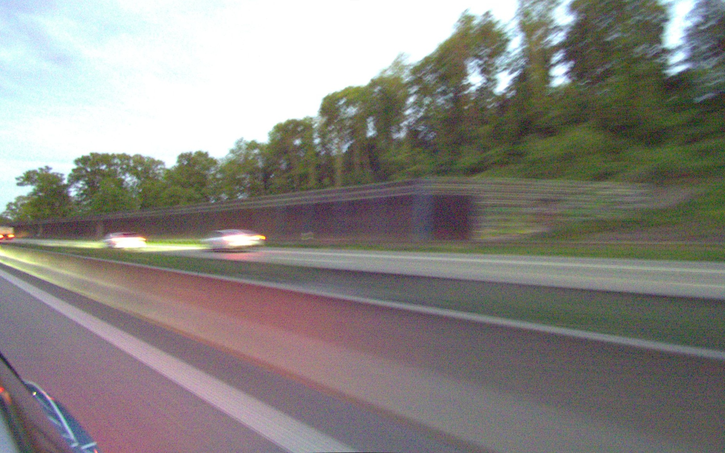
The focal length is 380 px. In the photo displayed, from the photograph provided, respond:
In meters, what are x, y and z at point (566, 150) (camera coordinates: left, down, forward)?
(-23.35, -8.11, 42.00)

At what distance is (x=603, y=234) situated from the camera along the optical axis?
24.9 m

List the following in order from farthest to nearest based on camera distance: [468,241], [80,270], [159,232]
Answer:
[159,232]
[468,241]
[80,270]

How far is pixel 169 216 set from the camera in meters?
52.6

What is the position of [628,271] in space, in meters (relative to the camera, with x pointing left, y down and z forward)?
(-8.66, 1.43, 12.01)

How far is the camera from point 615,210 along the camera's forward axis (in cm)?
2691

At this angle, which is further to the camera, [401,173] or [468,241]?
[401,173]

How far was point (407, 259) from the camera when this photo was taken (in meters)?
18.3

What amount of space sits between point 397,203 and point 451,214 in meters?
3.95

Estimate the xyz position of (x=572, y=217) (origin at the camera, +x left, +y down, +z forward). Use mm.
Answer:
(-15268, -538, 26706)

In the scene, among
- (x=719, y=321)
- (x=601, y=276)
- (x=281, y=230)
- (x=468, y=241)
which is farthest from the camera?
(x=281, y=230)

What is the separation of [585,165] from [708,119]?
13090mm

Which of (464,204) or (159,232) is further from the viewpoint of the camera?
(159,232)

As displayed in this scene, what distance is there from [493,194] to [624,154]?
891 inches

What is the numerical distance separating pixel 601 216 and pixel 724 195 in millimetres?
8279

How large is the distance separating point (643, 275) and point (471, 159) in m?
42.2

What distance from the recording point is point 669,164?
30.5m

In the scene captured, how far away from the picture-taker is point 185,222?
4966 centimetres

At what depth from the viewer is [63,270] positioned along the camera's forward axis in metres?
10.6

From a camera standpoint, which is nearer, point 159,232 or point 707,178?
point 707,178

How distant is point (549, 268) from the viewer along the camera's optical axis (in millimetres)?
13375

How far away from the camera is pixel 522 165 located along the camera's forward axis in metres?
43.4

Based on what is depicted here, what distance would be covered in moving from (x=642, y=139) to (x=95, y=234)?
87856 millimetres
